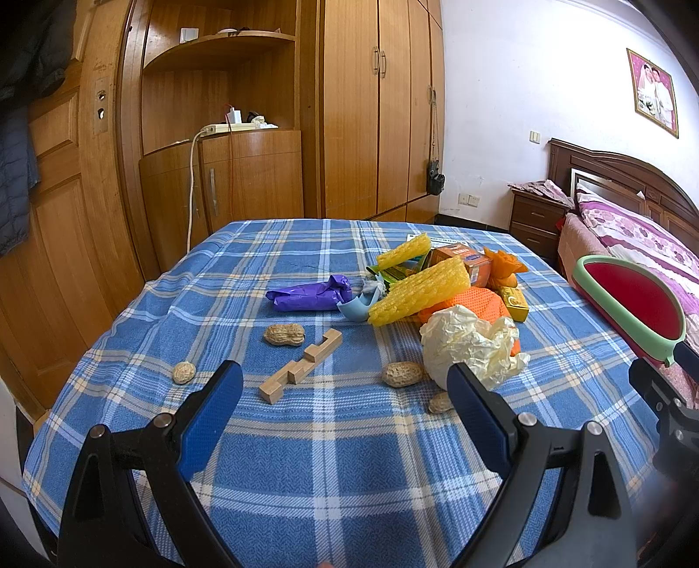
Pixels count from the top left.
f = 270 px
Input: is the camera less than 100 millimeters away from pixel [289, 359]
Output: No.
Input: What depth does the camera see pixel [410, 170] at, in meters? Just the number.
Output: 1.460
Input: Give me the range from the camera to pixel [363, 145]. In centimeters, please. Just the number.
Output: 100.0
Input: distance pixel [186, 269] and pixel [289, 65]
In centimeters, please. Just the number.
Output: 84.3
